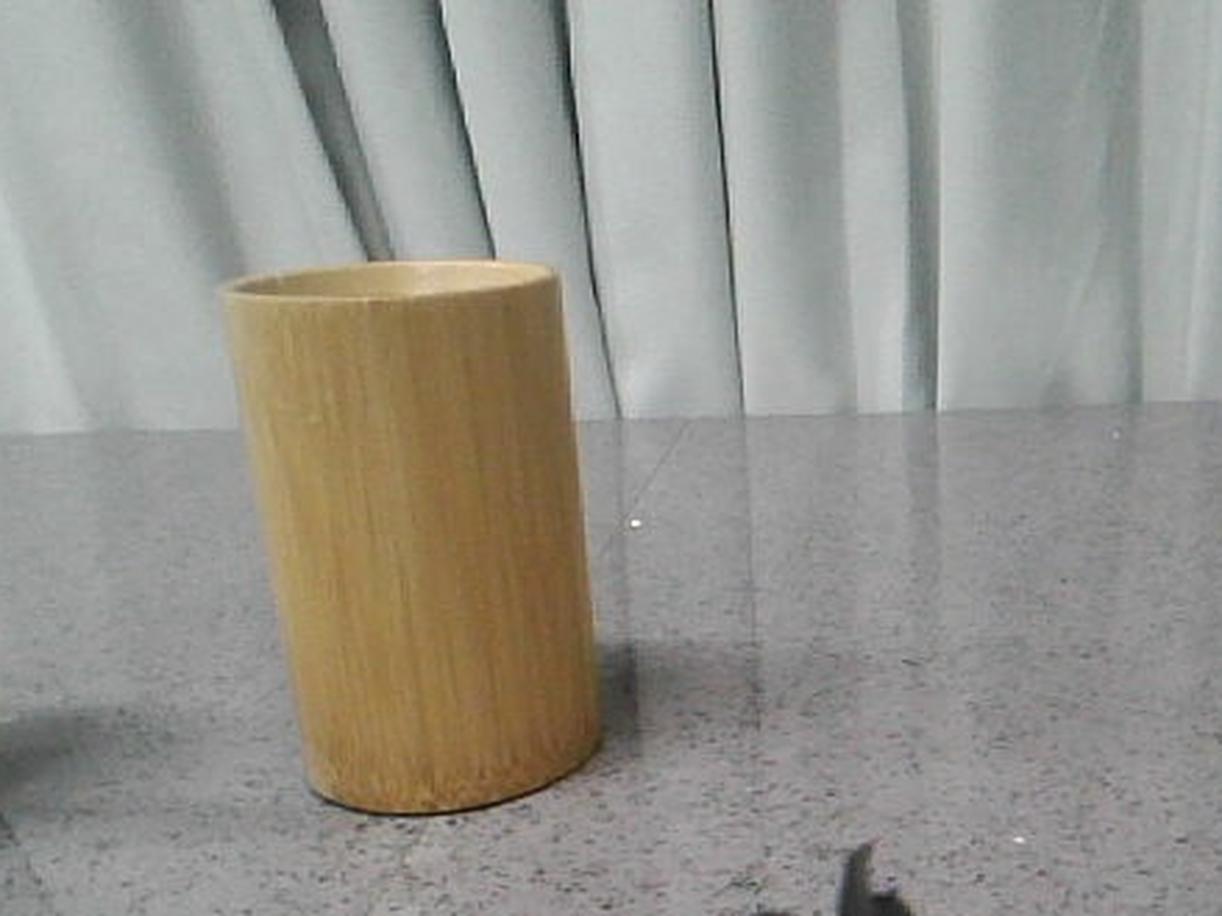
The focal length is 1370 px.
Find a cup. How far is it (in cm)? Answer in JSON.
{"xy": [402, 382], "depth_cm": 30.8}
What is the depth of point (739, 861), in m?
0.323
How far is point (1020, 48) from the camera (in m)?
0.682
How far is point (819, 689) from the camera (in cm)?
41.7
